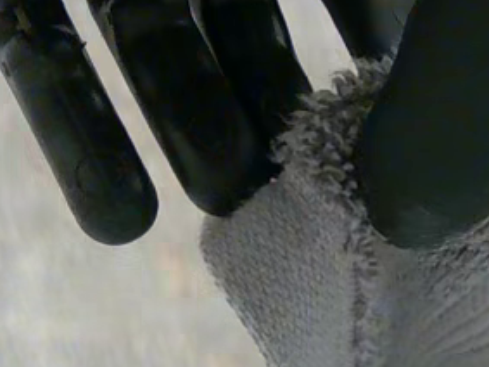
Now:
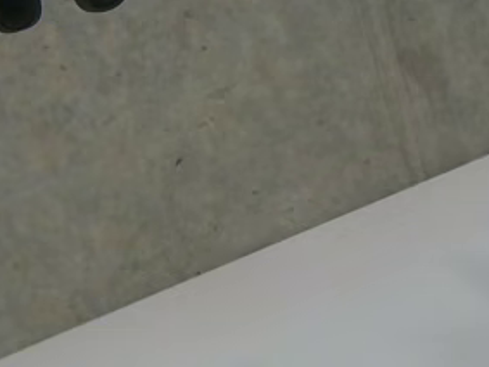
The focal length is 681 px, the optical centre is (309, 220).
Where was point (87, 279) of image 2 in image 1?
out of view
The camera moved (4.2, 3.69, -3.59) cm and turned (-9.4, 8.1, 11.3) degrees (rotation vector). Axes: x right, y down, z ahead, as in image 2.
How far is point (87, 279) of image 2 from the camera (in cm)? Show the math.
Same point in image 1: out of view, so can't triangulate
Depth ≈ 58.0 cm
